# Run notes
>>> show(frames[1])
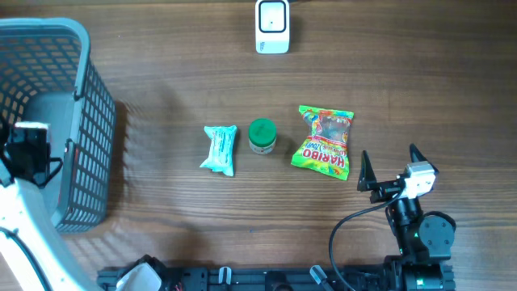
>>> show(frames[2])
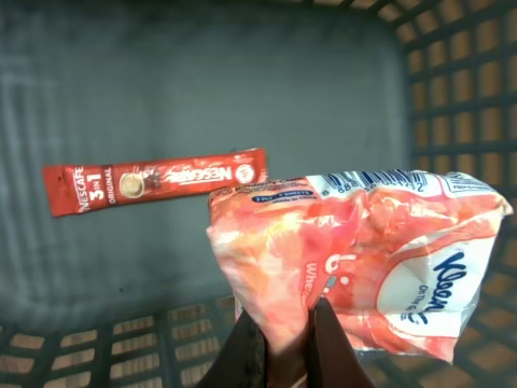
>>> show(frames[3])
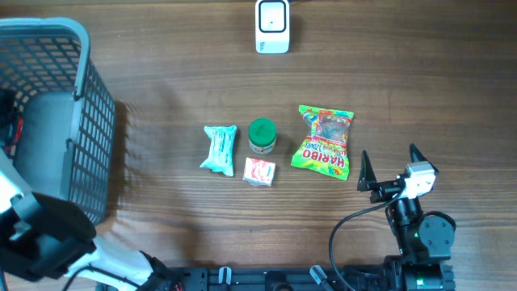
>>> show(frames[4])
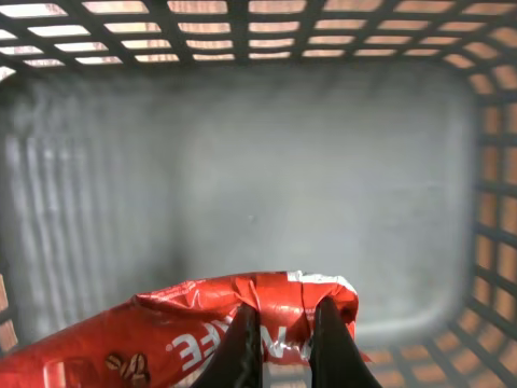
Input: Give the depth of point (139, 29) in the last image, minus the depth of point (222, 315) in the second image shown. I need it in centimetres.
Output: -6 centimeters
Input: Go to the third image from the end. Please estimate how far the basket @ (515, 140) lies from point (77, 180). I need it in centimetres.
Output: 32 centimeters
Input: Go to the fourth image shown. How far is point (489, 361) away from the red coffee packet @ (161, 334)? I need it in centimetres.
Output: 26 centimeters
